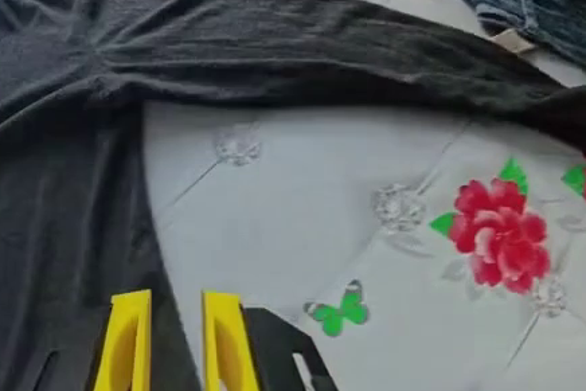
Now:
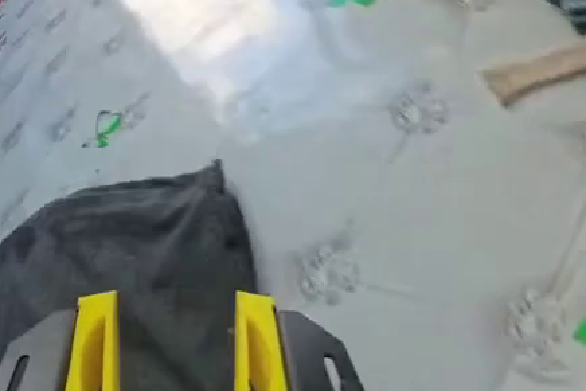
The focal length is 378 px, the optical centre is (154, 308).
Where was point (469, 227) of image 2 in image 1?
[353, 132]
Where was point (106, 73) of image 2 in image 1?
out of view
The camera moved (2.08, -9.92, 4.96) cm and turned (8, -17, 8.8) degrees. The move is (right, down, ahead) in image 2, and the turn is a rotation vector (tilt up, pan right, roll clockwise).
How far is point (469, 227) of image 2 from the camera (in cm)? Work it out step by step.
Same point in image 1: (353, 132)
Lens distortion: too large to triangulate
Depth by eye: about 20.9 cm
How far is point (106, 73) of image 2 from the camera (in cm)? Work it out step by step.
Same point in image 1: out of view, so can't triangulate
Depth by eye: about 50.1 cm
